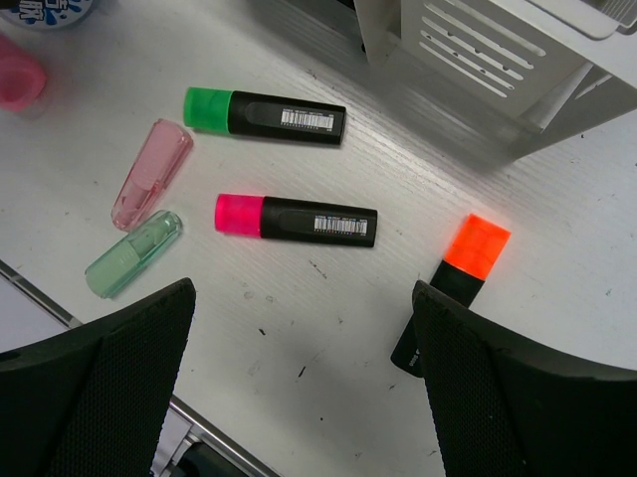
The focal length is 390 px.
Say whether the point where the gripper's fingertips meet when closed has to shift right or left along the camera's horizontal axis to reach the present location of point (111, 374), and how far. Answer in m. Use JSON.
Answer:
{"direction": "left", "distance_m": 0.042}

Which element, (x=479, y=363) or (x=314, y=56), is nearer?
(x=479, y=363)

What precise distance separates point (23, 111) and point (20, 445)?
0.320m

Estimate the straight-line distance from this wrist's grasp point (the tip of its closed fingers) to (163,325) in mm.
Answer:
52

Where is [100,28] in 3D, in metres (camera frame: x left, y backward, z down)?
(0.157, -0.276, -0.155)

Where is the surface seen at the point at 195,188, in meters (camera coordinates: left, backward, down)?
(0.086, -0.273, -0.039)

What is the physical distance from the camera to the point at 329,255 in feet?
0.848

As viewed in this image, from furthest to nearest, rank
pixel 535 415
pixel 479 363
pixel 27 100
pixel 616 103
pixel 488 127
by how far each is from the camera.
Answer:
pixel 27 100 > pixel 488 127 > pixel 616 103 > pixel 479 363 > pixel 535 415

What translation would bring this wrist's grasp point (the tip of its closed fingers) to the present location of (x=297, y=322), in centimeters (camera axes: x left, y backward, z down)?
(0.9, -11.8, 3.7)

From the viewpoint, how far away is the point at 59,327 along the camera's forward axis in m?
0.304

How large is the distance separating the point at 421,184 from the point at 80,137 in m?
0.249

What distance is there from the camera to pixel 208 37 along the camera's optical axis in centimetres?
26.1

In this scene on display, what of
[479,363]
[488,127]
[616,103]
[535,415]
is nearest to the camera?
[535,415]

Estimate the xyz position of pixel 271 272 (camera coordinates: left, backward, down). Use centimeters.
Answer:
(3.3, -26.8, 1.9)

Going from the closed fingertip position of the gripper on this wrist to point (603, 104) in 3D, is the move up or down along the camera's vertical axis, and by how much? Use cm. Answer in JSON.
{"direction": "up", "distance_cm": 6.1}

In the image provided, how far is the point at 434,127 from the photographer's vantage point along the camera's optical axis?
239 mm

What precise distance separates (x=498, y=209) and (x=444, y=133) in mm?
56

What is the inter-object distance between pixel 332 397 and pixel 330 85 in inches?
8.19

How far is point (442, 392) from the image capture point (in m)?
0.112

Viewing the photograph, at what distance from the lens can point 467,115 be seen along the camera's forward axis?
0.234 m

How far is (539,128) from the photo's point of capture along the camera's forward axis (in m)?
0.220

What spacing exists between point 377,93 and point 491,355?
0.656 feet

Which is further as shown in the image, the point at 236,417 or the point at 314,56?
the point at 236,417

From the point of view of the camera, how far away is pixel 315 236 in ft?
0.810

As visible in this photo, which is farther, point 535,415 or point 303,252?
point 303,252

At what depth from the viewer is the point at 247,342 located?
27.6cm
